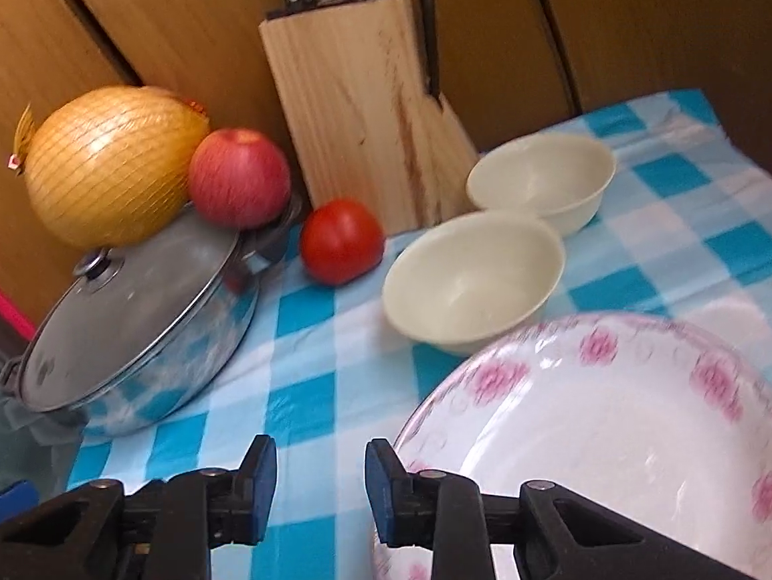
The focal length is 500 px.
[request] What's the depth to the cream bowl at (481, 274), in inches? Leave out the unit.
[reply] 12.7
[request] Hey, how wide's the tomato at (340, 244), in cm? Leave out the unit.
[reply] 6.7
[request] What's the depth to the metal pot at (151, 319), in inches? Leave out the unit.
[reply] 13.5
